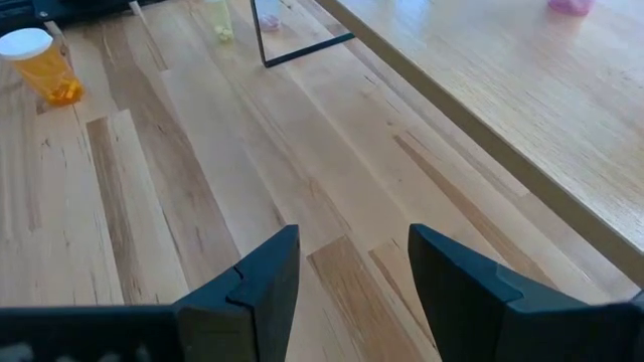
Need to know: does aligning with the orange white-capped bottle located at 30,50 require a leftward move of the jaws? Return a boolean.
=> True
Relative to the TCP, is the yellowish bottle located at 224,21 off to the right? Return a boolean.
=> False
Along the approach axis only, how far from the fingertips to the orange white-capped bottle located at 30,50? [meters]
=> Approximately 0.236 m
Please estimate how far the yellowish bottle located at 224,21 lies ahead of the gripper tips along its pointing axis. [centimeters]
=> Approximately 37.6 cm
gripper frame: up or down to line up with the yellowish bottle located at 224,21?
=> Up
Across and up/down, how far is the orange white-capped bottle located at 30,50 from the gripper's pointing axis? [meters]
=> Left 0.293 m / up 0.065 m
